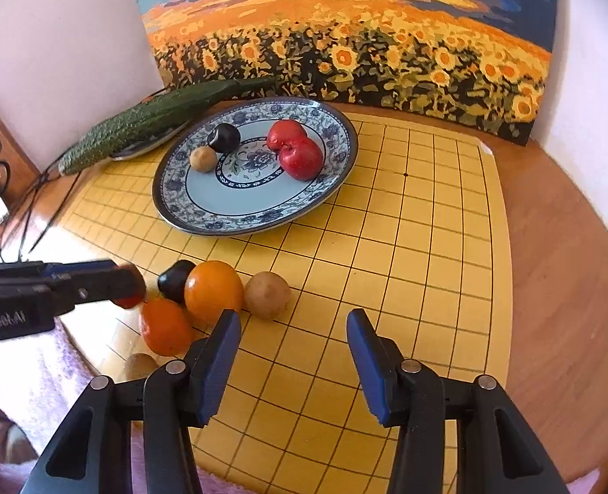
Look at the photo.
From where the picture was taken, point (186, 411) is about 0.058m away.
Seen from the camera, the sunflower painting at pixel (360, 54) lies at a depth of 0.214m.
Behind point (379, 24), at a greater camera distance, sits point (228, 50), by 0.068m.
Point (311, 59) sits 0.235m from the camera.
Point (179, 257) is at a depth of 0.180m.
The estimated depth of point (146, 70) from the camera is 0.321m.
